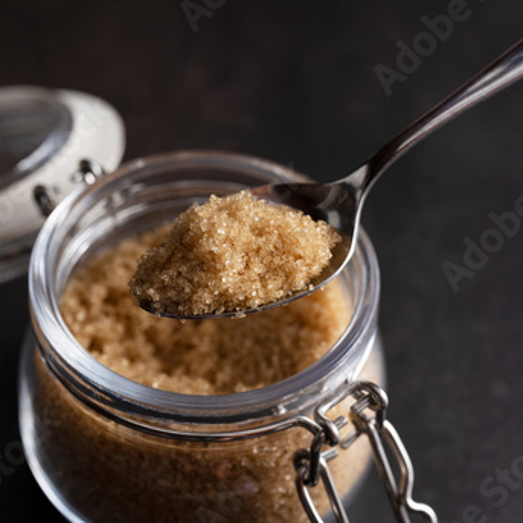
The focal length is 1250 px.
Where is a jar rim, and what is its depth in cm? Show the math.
Position in the image: (166, 401)
Edge pixels: (29, 298), (368, 346)
Apparent span = √((368 - 29)² + (346 - 298)²) = 342 px
Actual span ≈ 8.3 cm
Distance = focal length · actual span / apparent span = 1250 · 8.3 / 342 = 30.3 cm
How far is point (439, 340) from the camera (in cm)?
39.8
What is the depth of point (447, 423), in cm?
38.1
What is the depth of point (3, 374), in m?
0.395
